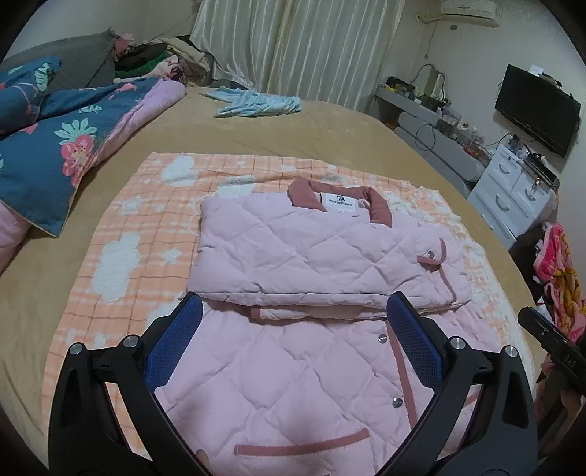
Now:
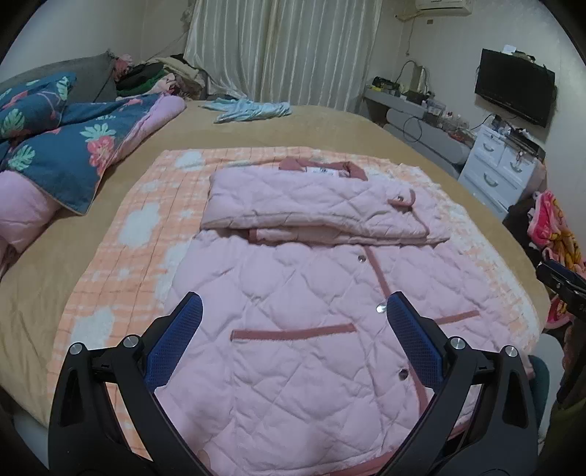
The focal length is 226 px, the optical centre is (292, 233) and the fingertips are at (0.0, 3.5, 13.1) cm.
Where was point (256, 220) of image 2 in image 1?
[261, 298]
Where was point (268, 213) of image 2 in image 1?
[277, 291]
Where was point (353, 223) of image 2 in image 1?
[380, 300]
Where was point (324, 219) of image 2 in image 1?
[348, 299]
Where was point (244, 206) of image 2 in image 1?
[244, 272]
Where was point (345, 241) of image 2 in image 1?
[366, 317]
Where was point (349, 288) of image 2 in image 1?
[366, 385]
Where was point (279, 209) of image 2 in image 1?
[291, 285]
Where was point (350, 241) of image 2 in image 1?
[372, 317]
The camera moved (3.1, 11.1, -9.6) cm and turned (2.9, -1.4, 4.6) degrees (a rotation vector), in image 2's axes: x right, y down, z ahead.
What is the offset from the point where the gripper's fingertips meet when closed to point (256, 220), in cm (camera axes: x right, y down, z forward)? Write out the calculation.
In image 1: (261, 298)
Lens distortion: small
With the camera's turn undone = (261, 298) rotated by (-2.9, 1.4, -4.6) degrees = (272, 312)
Shift in y = 312 - 220 = 92 px
Pixels from centre = 312 - 233 = 79 px
Depth = (focal length * move down - pixels from centre * move ahead) / shift = (226 * 11.1 - 79 * (-9.6)) / 92 = (2508.6 - (-758.4)) / 92 = 3267 / 92 = 35.5 cm
Right of the camera = (x - centre x) * depth / focal length = (256 - 292) * 35.5 / 226 = -5.7 cm
Down from the camera = (y - centre y) * depth / focal length = (220 - 233) * 35.5 / 226 = -2.0 cm
From the fingertips = (right, down, depth) - fingertips = (-5.7, -2.0, 35.5) - (0.0, 3.5, 13.1) = (-5.7, -5.5, 22.4) cm
Between the fingers? no
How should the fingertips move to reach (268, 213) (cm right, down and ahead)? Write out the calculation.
In image 1: (277, 291)
Lens distortion: small
With the camera's turn undone = (277, 291) rotated by (-2.9, 1.4, -4.6) degrees = (288, 304)
Shift in y = 304 - 213 = 91 px
Pixels from centre = 304 - 233 = 71 px
Depth = (focal length * move down - pixels from centre * move ahead) / shift = (226 * 11.1 - 71 * (-9.6)) / 91 = (2508.6 - (-681.6)) / 91 = 3190.2 / 91 = 35.1 cm
Right of the camera = (x - centre x) * depth / focal length = (268 - 292) * 35.1 / 226 = -3.7 cm
Down from the camera = (y - centre y) * depth / focal length = (213 - 233) * 35.1 / 226 = -3.1 cm
From the fingertips = (right, down, depth) - fingertips = (-3.7, -3.1, 35.1) - (0.0, 3.5, 13.1) = (-3.7, -6.6, 22.0) cm
Between the fingers? no
